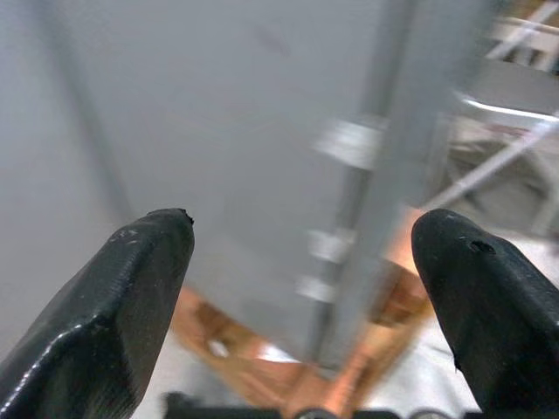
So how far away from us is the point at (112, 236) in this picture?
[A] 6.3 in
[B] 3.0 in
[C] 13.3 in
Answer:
B
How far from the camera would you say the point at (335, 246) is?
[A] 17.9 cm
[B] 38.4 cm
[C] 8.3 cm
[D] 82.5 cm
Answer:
B
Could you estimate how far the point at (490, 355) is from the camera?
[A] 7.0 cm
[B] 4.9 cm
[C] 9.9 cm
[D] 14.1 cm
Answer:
A
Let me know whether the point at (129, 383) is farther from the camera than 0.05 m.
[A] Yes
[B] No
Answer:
A
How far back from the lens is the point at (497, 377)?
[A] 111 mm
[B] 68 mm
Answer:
B
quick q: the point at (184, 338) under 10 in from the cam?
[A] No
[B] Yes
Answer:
A
